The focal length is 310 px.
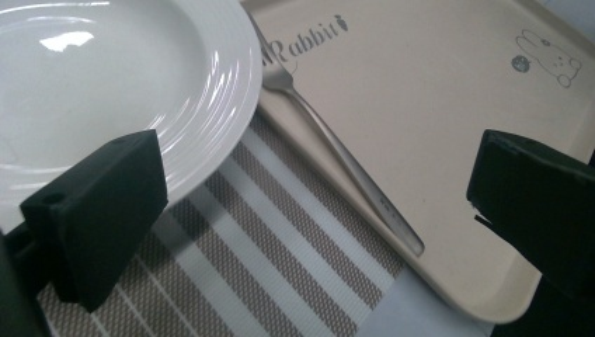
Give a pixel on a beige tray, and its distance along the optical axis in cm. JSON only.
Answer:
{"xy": [435, 106], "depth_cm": 24.1}

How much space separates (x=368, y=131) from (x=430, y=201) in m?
0.062

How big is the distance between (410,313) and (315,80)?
161mm

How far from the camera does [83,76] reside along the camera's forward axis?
17.3 cm

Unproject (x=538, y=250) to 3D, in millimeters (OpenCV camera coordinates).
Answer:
(55, 19, 69)

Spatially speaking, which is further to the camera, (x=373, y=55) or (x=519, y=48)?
(x=519, y=48)

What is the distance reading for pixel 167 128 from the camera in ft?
0.537

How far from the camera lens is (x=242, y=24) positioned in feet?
0.602

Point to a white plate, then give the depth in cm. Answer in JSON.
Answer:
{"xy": [104, 77], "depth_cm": 17.5}

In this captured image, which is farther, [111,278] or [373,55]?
[373,55]

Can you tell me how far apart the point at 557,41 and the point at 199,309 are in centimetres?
46.0

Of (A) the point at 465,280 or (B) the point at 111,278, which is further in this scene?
(A) the point at 465,280

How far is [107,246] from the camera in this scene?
0.208ft

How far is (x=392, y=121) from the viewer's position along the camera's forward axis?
22.2 cm

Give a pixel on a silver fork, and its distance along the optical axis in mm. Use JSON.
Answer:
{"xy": [336, 150], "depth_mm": 197}

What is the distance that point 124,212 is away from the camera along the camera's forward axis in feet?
0.224

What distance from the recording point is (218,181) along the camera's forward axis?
169 mm

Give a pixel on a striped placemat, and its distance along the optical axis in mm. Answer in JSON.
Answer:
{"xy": [281, 274], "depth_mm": 154}

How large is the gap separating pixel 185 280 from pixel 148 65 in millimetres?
130

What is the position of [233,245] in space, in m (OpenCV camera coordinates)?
(-0.033, 0.039, 0.155)

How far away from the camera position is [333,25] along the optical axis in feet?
0.844
